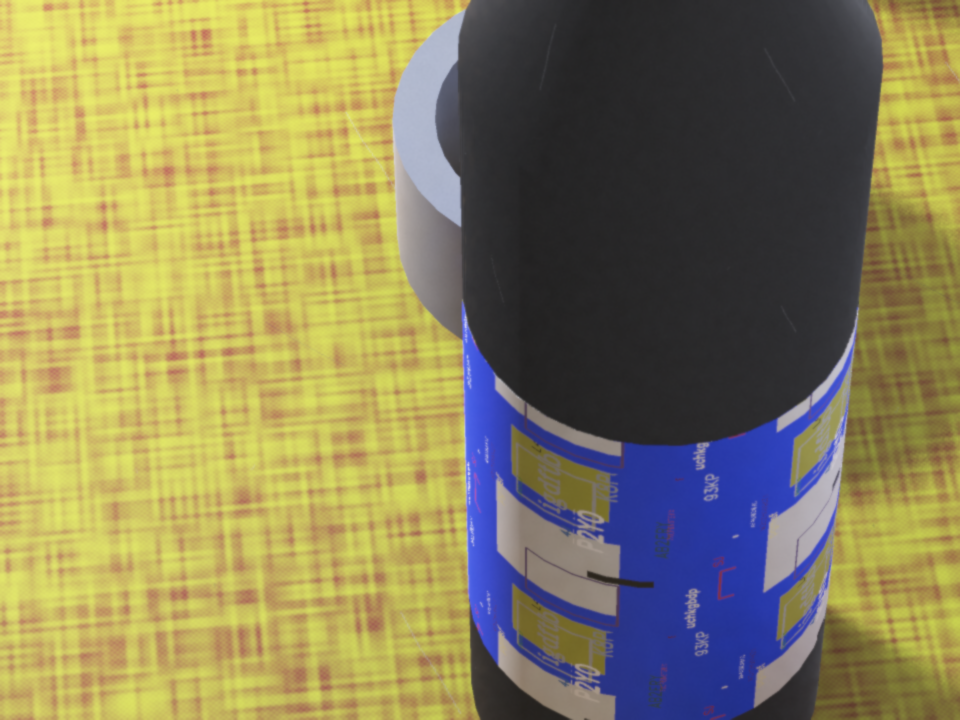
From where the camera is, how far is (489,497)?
90.1cm

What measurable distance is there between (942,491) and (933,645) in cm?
4.9

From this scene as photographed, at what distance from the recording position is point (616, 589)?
0.892m

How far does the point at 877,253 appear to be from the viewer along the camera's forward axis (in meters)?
1.080

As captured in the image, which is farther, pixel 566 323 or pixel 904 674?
pixel 904 674

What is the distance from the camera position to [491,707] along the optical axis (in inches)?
38.26

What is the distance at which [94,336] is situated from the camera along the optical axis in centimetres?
106.5

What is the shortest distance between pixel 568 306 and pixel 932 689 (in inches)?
8.67

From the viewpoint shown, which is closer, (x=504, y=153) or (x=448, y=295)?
(x=504, y=153)

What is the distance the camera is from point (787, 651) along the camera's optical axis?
3.068 feet

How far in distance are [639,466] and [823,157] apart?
0.095 metres

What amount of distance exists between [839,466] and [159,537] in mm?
205

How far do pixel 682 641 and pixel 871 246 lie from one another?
20.8cm

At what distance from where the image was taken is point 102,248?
1.084 metres

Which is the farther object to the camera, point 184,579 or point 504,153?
point 184,579

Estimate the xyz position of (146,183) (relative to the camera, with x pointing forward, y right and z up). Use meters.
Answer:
(1.098, -0.093, 0.049)

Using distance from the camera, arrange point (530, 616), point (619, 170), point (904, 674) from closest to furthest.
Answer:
point (619, 170)
point (530, 616)
point (904, 674)

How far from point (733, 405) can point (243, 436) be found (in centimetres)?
23.5

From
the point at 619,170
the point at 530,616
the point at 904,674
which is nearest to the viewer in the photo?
the point at 619,170

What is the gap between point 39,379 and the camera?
1.056 metres

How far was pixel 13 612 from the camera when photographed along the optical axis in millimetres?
1010

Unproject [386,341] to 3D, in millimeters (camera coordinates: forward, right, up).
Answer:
(1063, -25, 5)

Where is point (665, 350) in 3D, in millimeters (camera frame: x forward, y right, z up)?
(821, 39, 2)
